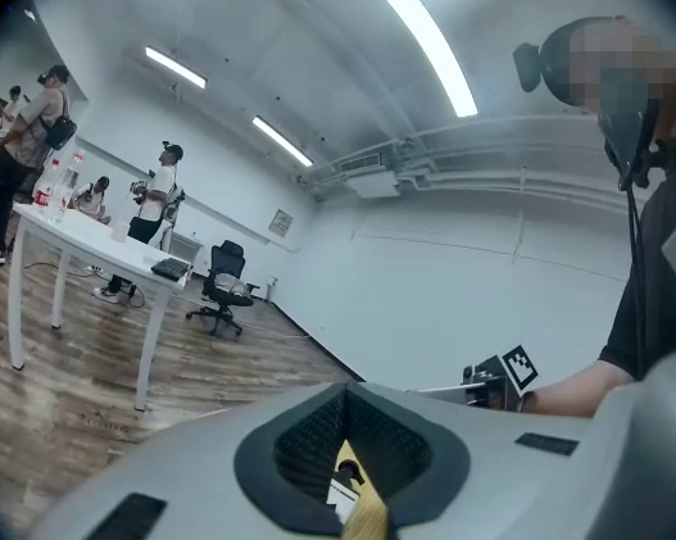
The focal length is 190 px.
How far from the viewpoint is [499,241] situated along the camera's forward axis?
2.00 metres

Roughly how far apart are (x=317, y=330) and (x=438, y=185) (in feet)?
10.34

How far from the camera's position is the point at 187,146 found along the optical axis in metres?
3.23

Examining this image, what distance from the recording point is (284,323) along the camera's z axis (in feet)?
12.67

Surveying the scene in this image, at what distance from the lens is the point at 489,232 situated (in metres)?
2.13

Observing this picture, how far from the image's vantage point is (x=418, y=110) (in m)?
2.19

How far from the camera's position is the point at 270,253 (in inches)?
195.32

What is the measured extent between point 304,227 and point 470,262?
4272 millimetres

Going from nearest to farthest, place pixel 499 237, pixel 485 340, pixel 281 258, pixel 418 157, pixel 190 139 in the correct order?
pixel 485 340, pixel 499 237, pixel 418 157, pixel 190 139, pixel 281 258

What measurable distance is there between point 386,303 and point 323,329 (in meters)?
1.33

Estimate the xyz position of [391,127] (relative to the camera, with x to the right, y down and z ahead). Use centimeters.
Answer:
(78.7, -218.2, 253.8)

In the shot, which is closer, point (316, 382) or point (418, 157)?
point (316, 382)

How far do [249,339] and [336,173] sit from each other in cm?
373.6

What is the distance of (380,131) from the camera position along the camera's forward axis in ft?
9.35

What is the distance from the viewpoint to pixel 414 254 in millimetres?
2793

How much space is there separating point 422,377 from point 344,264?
7.896ft

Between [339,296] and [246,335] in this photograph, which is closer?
[246,335]

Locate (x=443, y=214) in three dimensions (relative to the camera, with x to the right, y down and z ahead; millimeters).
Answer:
(1609, -874, 2709)

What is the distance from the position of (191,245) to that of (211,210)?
905 millimetres

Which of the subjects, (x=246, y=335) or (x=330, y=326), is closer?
(x=246, y=335)

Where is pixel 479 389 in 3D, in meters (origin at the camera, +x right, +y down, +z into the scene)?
(0.185, 0.156, 0.191)

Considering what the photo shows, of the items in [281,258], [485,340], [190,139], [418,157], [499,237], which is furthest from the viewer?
[281,258]

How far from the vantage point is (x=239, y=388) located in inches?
53.03
